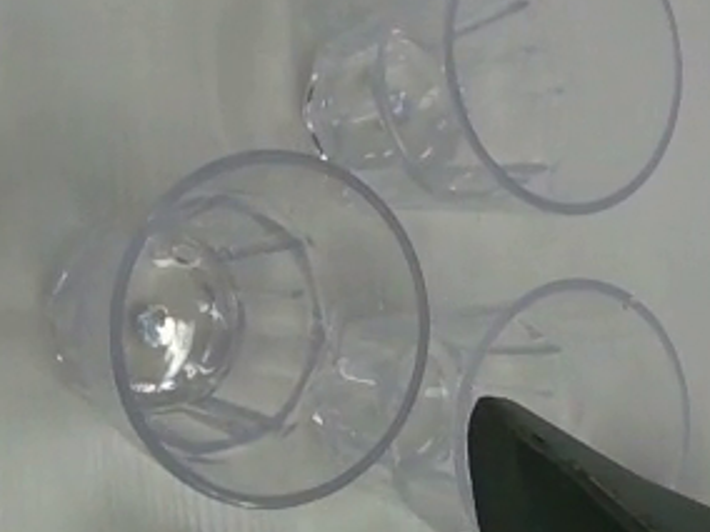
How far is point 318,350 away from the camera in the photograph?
1.089ft

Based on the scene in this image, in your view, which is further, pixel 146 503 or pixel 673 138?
pixel 673 138

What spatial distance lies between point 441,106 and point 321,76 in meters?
0.05

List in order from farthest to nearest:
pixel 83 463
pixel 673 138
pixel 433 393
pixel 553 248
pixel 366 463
1. pixel 673 138
2. pixel 553 248
3. pixel 433 393
4. pixel 83 463
5. pixel 366 463

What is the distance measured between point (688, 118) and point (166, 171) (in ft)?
0.76

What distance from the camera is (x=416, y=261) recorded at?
1.162 feet

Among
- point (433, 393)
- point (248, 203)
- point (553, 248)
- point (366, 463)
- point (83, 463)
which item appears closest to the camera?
point (366, 463)

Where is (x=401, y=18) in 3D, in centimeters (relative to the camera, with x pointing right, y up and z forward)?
(1.5, 8.7, 35.2)

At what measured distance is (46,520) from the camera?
0.921 ft

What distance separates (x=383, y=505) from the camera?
34.5 cm

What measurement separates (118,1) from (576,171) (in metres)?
0.19

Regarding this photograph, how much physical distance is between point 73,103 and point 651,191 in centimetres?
23.9

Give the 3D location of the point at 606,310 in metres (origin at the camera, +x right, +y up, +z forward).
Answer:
(0.096, -0.018, 0.397)

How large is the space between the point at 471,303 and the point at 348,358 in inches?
2.19

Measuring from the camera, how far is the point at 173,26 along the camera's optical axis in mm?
307

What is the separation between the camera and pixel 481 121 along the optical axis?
37.1cm

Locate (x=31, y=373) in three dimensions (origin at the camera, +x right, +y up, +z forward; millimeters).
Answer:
(-96, -32, 280)

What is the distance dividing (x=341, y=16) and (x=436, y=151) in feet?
0.19

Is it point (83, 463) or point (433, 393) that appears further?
point (433, 393)

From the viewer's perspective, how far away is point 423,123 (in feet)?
1.17

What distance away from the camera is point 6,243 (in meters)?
0.28

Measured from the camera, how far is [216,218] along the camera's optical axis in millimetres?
314

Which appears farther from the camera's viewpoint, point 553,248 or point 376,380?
point 553,248
